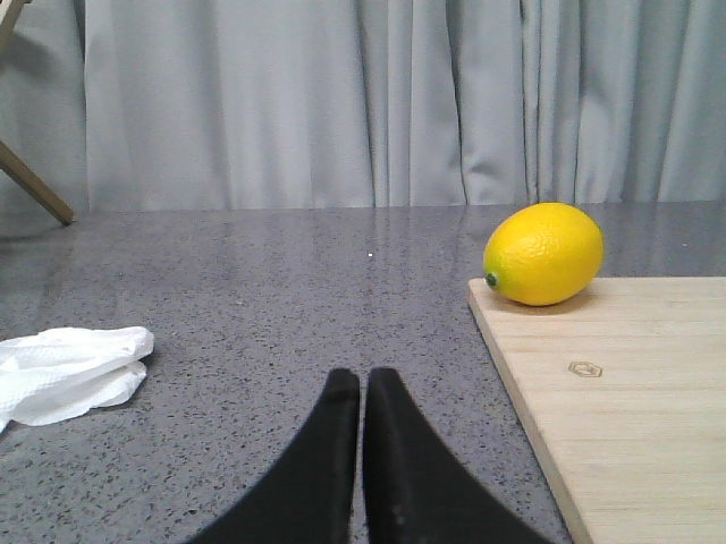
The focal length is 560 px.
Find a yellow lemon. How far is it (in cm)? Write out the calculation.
Location: (542, 254)
Edges: (503, 295), (585, 213)
Apparent span = √((585 − 503)² + (295 − 213)²) = 116 px
Actual span ≈ 7.8 cm
Depth = focal length × actual span ÷ apparent span = 560 × 7.8 ÷ 116 = 37.7 cm
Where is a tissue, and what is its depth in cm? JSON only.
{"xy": [59, 373], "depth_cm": 30.8}
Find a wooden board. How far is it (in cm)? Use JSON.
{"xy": [614, 373], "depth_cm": 29.8}
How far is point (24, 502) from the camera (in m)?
0.242
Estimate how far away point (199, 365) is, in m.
0.351
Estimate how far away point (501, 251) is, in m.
0.361
